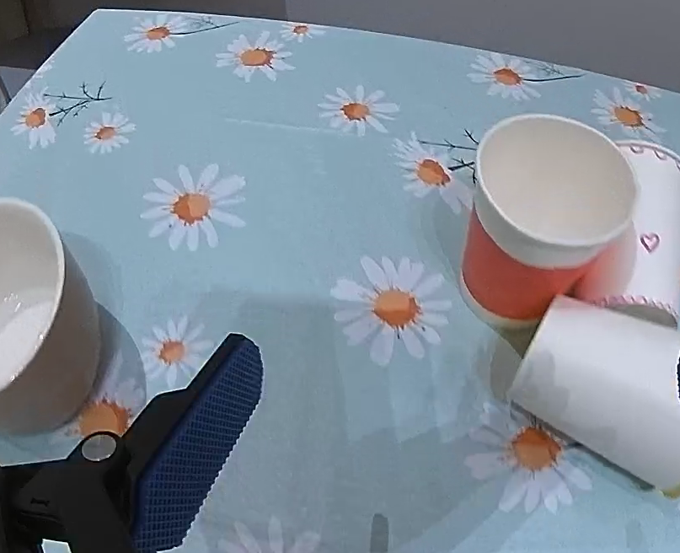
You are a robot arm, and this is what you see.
[request] Along the optical axis, what's the offset from the spot at pixel 623,432 to the spot at pixel 317,273? Answer in millimetres. Use a full sentence.
[reply] The spot at pixel 317,273 is more remote from the camera than the spot at pixel 623,432 by 98 mm.
[request] Along the optical axis, what's the offset from the spot at pixel 589,411 to the spot at pixel 267,251? Answer in millimetres. Use a full sentence.
[reply] The spot at pixel 267,251 is more remote from the camera than the spot at pixel 589,411 by 97 mm.
[request] Along the optical axis, what's the offset from the spot at pixel 669,484 to the spot at pixel 139,123? Answer in millimetres. Use a full sentence.
[reply] The spot at pixel 139,123 is more remote from the camera than the spot at pixel 669,484 by 167 mm.
[request] I need to know if the spot at pixel 209,185 is closer than 600 mm to the camera. Write 1 for yes and 0 for no.
[reply] 1
[request] Please give distance of the spot at pixel 267,251 from the spot at pixel 589,411. Answer in millimetres. Use a full sentence.
[reply] Measured point to point, the spot at pixel 267,251 and the spot at pixel 589,411 are 181 mm apart.
